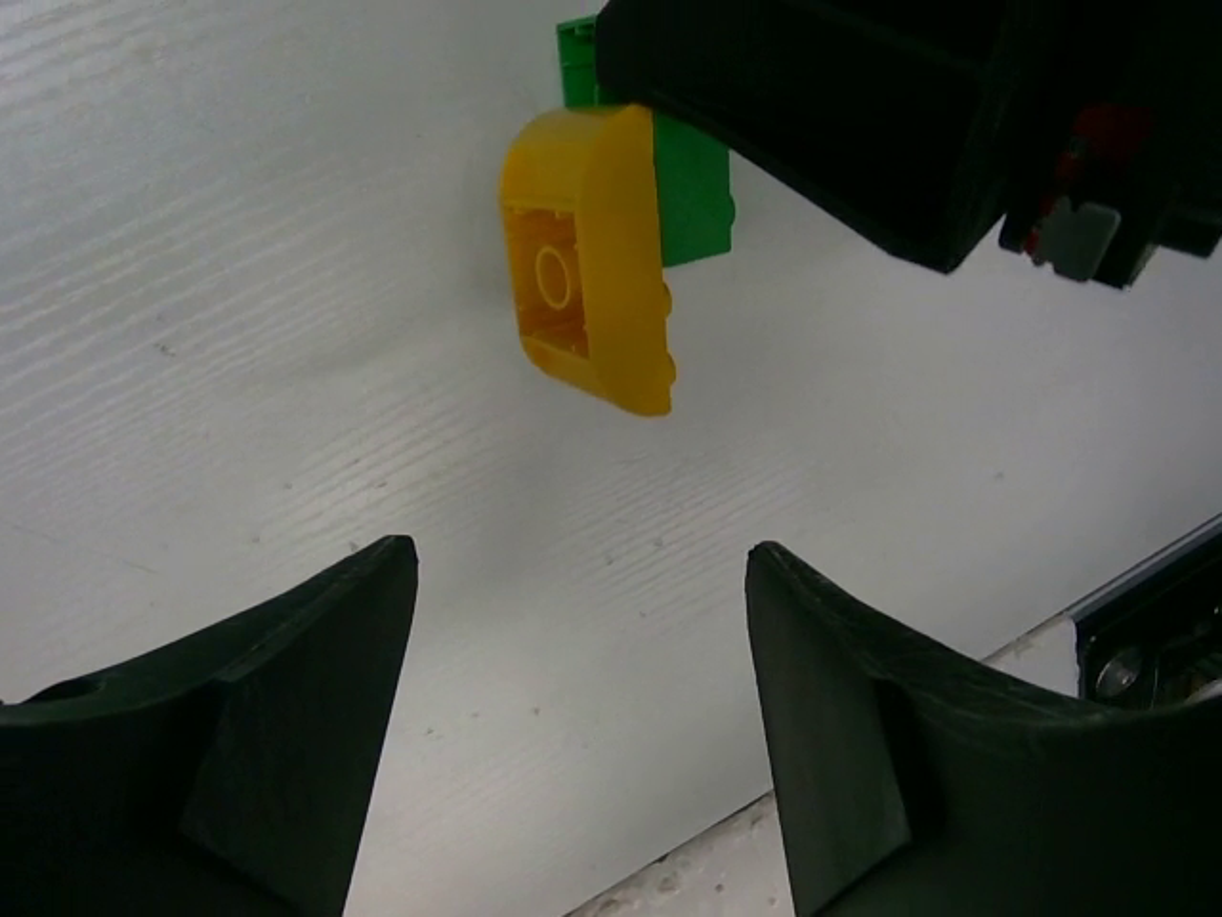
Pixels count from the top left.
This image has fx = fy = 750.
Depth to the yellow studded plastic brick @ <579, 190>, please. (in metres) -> 0.141 metres
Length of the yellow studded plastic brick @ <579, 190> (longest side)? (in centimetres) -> 5.7 centimetres
